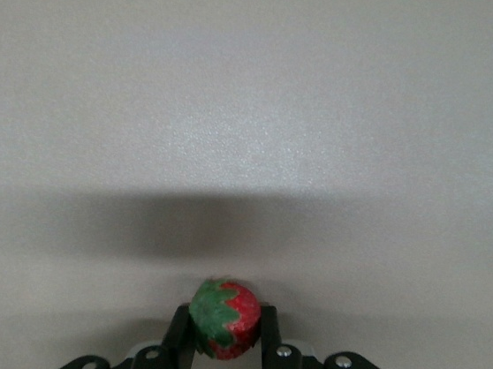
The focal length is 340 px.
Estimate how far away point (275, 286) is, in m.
0.156
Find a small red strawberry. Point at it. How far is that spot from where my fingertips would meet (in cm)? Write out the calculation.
Where the fingertips would meet: at (227, 325), depth ≈ 16.4 cm
Small red strawberry: at (224, 310), depth ≈ 13.7 cm
Forward = object depth - fingertip depth = 13.7 - 16.4 = -2.7 cm
Right of the fingertips ≈ 0.1 cm
Down from the fingertips ≈ -1.6 cm
Distance = √(forward² + right² + down²) = √((-2.7)² + 0.1² + (-1.6)²) = 3.1 cm
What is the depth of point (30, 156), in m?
0.148
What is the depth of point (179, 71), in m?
0.148
